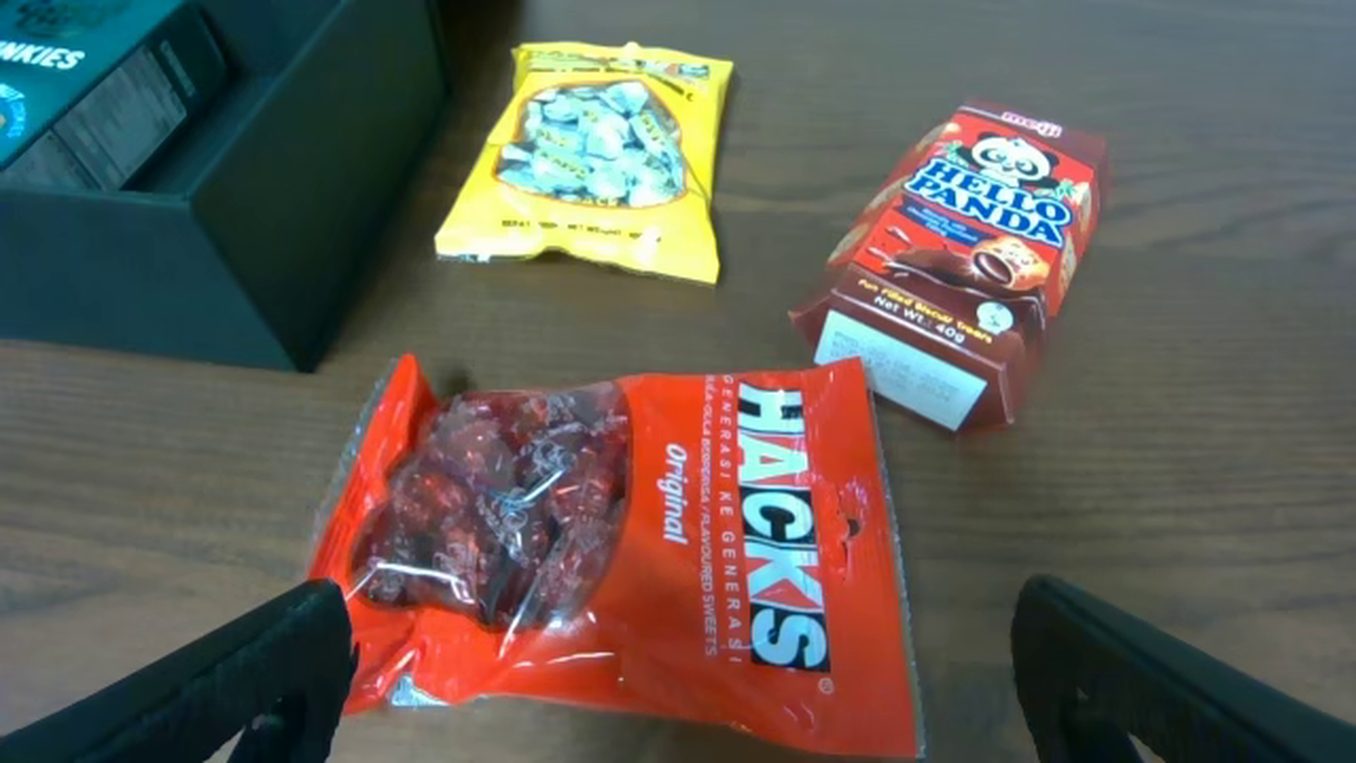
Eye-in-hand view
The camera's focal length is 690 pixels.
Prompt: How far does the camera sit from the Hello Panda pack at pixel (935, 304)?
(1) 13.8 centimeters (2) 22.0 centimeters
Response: (2) 22.0 centimeters

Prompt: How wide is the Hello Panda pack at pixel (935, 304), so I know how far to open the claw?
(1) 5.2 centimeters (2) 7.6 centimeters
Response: (2) 7.6 centimeters

